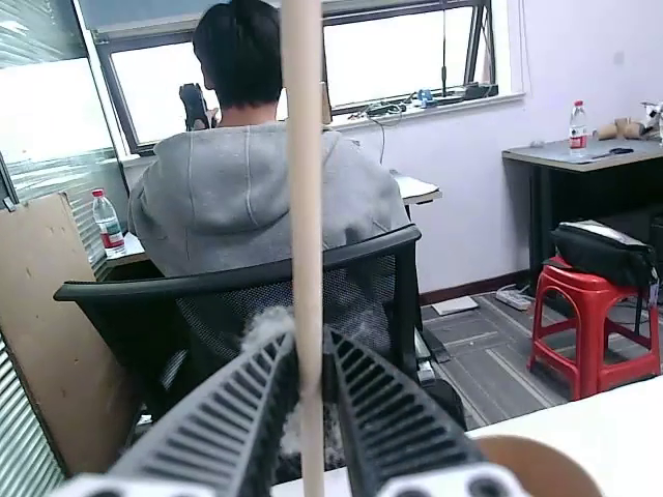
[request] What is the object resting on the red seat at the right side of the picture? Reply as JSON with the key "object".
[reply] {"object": "black bag"}
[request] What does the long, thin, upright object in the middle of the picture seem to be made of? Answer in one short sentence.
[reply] It seems to be made of wood.
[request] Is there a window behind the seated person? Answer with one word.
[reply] Yes
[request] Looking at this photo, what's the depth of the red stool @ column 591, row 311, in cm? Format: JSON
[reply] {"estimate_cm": 129.2}
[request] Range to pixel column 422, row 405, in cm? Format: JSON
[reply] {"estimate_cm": 9.5}
